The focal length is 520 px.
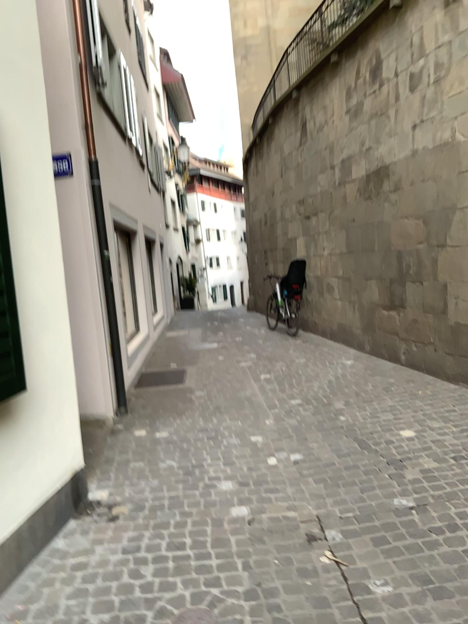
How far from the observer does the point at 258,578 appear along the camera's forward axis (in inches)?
96.6

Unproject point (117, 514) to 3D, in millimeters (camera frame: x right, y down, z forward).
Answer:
(-701, 1214, 3113)

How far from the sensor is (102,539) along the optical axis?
284 cm

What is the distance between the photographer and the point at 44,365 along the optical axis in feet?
9.71

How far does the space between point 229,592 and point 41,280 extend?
189 centimetres

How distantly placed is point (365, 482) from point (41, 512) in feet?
6.38

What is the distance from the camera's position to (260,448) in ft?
13.3

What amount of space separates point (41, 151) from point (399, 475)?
295cm

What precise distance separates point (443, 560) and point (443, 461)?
1.14 meters

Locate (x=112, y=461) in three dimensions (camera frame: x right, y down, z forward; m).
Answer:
(-0.93, 1.14, 3.95)

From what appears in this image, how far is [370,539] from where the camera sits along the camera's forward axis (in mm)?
2709

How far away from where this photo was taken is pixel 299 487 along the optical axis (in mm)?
3361

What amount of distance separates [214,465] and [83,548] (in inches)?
47.8

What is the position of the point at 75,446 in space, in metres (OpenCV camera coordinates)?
(-1.00, 0.85, 3.27)

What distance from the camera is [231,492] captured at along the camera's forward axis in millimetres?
3330

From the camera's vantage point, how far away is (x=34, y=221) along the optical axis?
290 centimetres

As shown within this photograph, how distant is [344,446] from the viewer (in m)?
3.97
